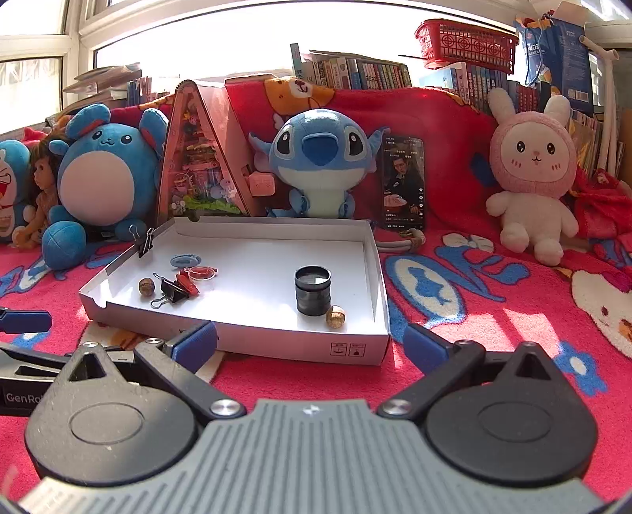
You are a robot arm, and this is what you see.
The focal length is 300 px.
- If I flick the black binder clip near (171, 293) sideways toward whichever left-or-right border of the image is farthest, does it go right or left?
- right
- Sweeping across the image from its left edge, which of the black cylinder near (312, 290) or the pink rabbit near (533, 174) would the gripper draw level with first?
- the black cylinder
- If this were one lens of a stereo pair, which would show the larger disparity between left and right images: the black binder clip near (171, 293) or the phone near (405, 182)?
- the black binder clip
- If a tape measure were stretched from the pink rabbit near (533, 174) to the black binder clip near (171, 293), which way would it unroll in the image, right or left?
- left
- If a second camera were placed far out along the first camera's view direction, facing back at it, which object would it see as more distant, the phone near (405, 182) or the black binder clip near (171, 293)?
- the black binder clip
